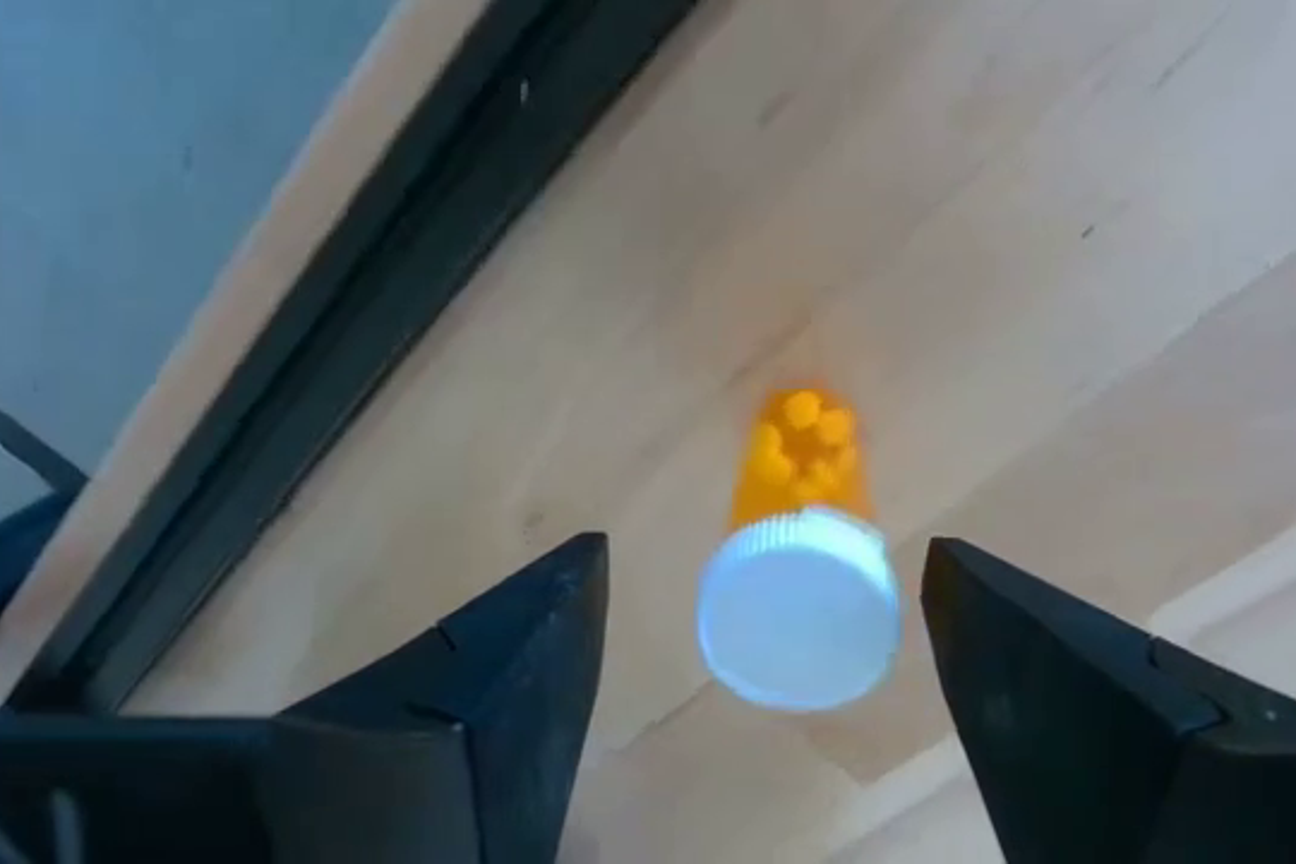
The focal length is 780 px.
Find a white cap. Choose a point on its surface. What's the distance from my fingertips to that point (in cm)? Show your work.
Where the fingertips would meet: pixel (772, 574), depth ≈ 11.0 cm
White cap: pixel (798, 591), depth ≈ 9.9 cm
Ahead = object depth - fingertip depth = 9.9 - 11.0 = -1.1 cm
Right of the fingertips ≈ 0.2 cm
Down from the fingertips ≈ 0.0 cm
Total distance = √(ahead² + right² + down²) = √((-1.1)² + 0.2² + 0.0²) = 1.1 cm
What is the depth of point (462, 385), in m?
0.169
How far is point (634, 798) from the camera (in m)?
0.208
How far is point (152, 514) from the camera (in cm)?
17.8
